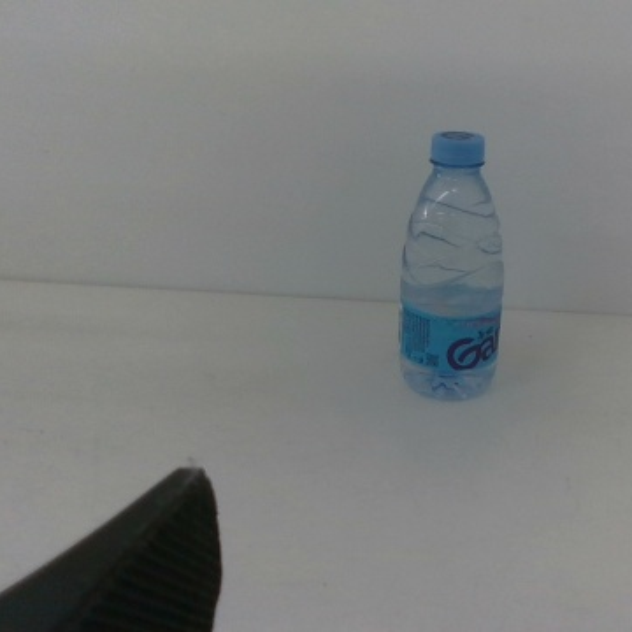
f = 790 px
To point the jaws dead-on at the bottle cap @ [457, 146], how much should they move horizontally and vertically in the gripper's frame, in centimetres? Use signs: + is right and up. +1.5, +0.7
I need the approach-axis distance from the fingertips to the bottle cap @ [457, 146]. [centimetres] 37.3
